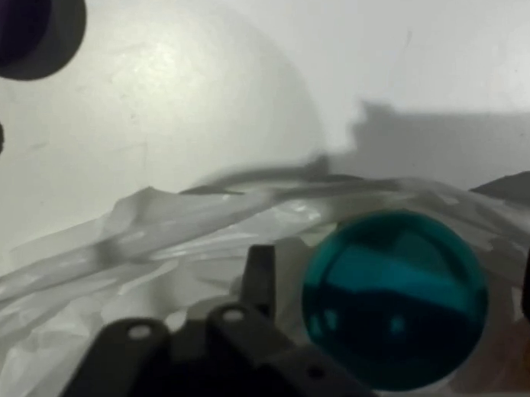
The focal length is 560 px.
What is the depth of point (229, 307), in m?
0.121
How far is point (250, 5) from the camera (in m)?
0.197
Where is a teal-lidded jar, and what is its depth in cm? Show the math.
Position in the image: (396, 304)
Opposite edges: (324, 239), (469, 355)
Apparent size = sqrt((469 - 324)**2 + (355 - 239)**2) = 186 px
Real size ~ 5.2 cm
Depth = focal length * real size / apparent size = 560 * 5.2 / 186 = 15.7 cm
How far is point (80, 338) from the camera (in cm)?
17.6
